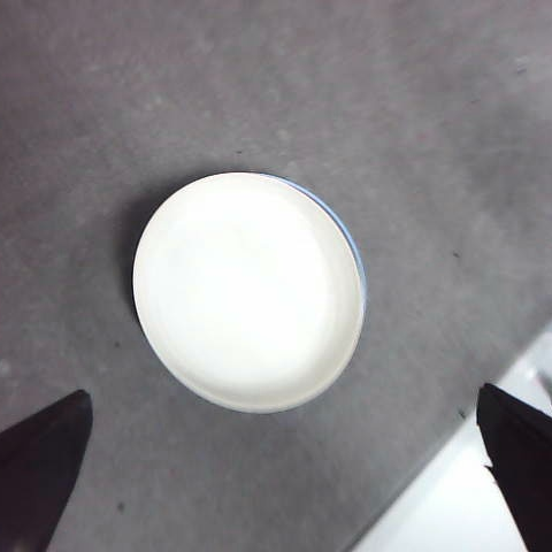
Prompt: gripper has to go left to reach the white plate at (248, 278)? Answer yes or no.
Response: Yes.

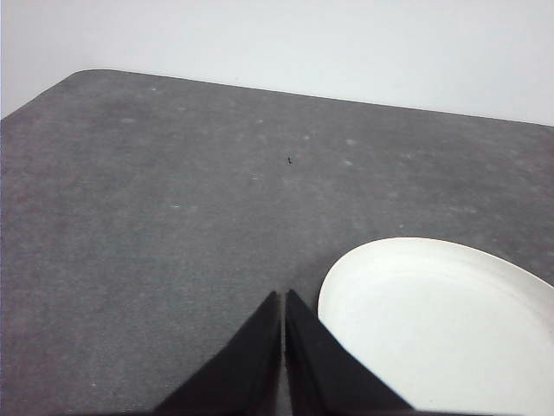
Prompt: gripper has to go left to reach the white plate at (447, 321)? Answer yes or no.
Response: No.

